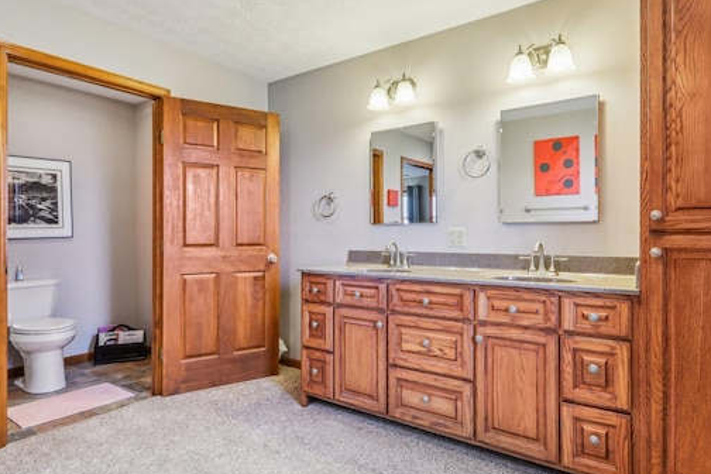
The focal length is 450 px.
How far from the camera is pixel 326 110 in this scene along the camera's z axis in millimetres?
3465

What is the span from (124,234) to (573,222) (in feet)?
12.6

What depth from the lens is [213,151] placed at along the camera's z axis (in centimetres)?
321

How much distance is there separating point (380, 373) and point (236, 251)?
144 centimetres

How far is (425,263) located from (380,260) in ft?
1.22

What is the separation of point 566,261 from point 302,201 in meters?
2.07

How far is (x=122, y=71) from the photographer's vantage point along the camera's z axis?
9.52 ft

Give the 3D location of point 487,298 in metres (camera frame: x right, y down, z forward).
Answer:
(0.62, 0.29, 2.06)

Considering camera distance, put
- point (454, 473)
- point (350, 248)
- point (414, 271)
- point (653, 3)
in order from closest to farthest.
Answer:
point (653, 3), point (454, 473), point (414, 271), point (350, 248)

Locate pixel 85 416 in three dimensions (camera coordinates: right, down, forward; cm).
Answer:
(-158, 106, 273)

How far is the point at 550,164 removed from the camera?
2.40m

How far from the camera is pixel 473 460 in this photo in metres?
2.11

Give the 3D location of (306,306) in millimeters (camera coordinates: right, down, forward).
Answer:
(-297, 433, 2807)

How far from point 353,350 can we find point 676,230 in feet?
5.53

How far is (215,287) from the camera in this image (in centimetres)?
320

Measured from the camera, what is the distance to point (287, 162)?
3.75 m

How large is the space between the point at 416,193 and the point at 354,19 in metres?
1.14

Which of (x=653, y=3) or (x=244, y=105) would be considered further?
(x=244, y=105)

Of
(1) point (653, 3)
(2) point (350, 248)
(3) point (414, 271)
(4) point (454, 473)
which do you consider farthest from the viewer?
(2) point (350, 248)

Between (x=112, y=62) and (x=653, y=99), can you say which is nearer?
(x=653, y=99)

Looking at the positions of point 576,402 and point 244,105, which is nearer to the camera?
point 576,402

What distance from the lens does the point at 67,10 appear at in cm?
263

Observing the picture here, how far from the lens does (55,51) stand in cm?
259
